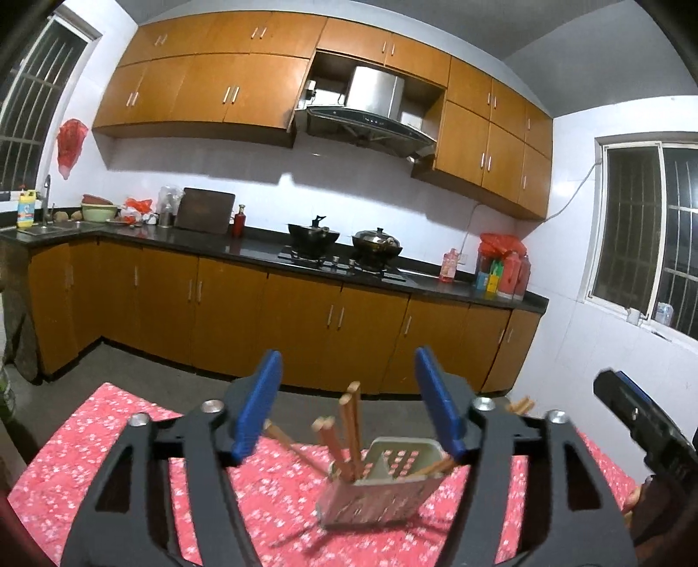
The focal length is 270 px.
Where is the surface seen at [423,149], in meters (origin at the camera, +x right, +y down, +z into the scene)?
(0.479, -0.855, 1.524)

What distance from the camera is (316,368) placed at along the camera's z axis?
56.85 inches

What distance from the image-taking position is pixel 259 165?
1665 mm

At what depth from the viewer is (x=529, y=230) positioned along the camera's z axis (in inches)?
74.53

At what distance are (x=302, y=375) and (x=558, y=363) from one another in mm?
1735

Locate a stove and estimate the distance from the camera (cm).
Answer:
[336, 267], 145.1 cm

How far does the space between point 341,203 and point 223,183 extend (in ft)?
2.802

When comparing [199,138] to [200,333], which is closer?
[200,333]

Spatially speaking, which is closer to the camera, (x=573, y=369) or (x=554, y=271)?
(x=573, y=369)

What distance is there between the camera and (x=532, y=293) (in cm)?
178.0

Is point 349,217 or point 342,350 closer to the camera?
point 342,350

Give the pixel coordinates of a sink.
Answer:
(49, 228)

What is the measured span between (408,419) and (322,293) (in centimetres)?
91.2

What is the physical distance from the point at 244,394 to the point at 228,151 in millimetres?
1970

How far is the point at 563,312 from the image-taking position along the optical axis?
145.3 cm

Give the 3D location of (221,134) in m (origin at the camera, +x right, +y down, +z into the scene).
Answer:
(-0.854, -0.997, 1.467)

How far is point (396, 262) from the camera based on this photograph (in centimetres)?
195.5

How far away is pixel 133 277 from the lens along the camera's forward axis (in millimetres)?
1148

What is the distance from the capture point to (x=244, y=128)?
132.8cm

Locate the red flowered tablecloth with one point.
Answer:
[109,441]

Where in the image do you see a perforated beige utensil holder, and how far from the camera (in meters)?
(380, 489), 0.218 meters
